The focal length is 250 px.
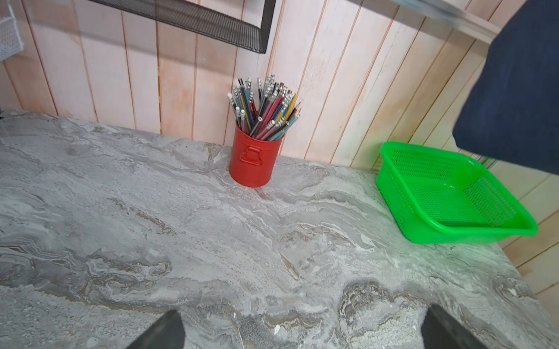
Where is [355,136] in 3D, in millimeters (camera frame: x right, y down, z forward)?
(202, -93, 650)

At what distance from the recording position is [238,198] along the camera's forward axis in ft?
1.64

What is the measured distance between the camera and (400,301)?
43.0 centimetres

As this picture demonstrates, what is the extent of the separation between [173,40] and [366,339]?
581mm

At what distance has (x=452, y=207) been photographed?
25.99 inches

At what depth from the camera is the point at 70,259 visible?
360mm

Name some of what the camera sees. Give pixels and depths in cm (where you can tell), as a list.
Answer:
- basket (456, 225)
- red pencil cup (255, 158): 48.0 cm

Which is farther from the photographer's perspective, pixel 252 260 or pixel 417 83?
pixel 417 83

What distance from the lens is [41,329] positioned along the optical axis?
30.4 centimetres

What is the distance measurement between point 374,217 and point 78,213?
1.780ft

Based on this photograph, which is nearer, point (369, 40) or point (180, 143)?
point (369, 40)

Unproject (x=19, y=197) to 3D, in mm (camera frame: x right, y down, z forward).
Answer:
(-377, 31, 403)

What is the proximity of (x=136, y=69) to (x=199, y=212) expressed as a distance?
288 mm

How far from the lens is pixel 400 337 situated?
387mm

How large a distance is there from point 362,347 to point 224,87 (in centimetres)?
51.1

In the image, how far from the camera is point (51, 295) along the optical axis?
327 millimetres

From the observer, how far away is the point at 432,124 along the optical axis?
2.132 ft

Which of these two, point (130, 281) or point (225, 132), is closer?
point (130, 281)
